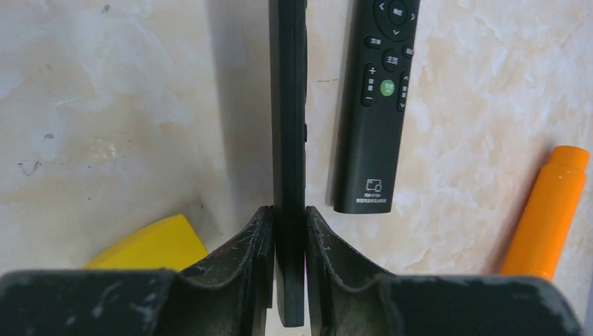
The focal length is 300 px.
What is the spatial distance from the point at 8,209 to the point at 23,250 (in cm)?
1.7

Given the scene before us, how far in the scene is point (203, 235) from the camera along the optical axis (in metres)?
0.150

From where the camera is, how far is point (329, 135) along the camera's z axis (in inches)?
6.76

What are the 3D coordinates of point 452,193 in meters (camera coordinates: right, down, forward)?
(0.116, 0.018, 0.225)

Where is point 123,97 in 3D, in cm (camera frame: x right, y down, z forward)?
(-7.3, -3.0, 12.6)

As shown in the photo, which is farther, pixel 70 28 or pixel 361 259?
pixel 70 28

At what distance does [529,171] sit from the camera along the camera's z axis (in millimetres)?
267

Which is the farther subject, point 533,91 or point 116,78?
point 533,91

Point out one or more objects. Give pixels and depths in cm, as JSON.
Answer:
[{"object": "orange cone-shaped stick", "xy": [549, 210], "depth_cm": 25.0}, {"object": "thin black remote control", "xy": [287, 105], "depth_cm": 10.5}, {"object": "yellow block", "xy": [150, 245], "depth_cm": 12.5}]

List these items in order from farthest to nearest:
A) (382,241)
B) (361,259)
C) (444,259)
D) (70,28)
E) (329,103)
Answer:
(444,259) → (382,241) → (329,103) → (70,28) → (361,259)

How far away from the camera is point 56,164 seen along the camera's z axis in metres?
0.119

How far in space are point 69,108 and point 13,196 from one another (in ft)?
0.130

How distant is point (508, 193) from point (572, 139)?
10.4 cm

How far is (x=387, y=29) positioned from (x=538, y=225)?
0.705ft

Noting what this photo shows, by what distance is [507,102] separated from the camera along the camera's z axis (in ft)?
0.780

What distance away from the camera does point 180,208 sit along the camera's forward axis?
0.468 feet

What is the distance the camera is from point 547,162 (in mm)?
277

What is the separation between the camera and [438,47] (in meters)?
0.198
